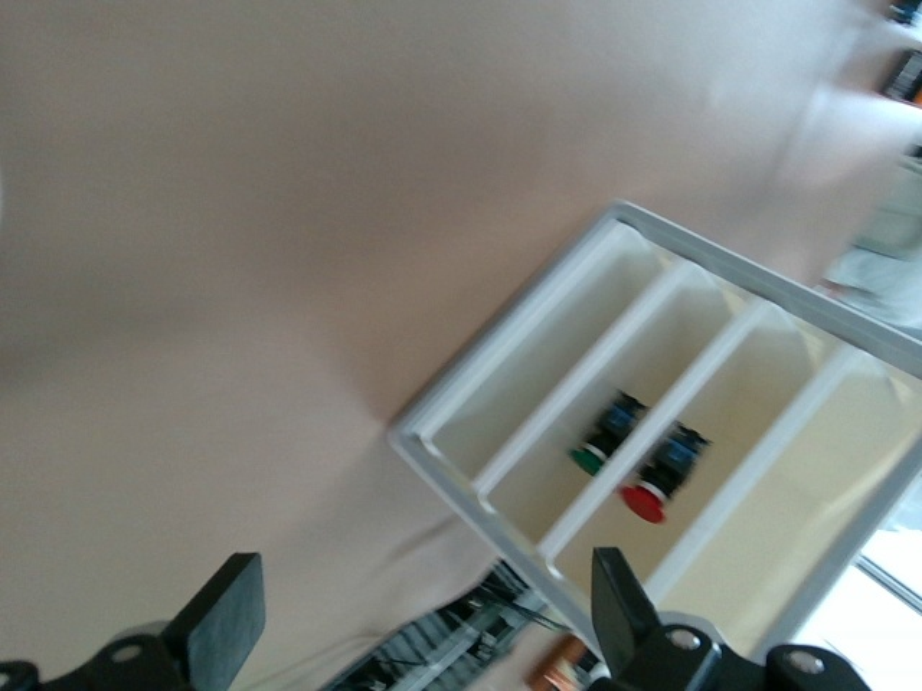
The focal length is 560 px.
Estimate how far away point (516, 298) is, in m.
0.465
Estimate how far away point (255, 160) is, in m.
0.257
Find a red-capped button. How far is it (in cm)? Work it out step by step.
Location: (644, 500)
Edges: (624, 488), (664, 518)
Size in pixels = sqrt((664 - 624)^2 + (518 - 488)^2) = 50 px
Physical size: about 3.8 cm
Depth = focal length * physical size / size in pixels = 560 * 3.8 / 50 = 42.6 cm
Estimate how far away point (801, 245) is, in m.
1.020
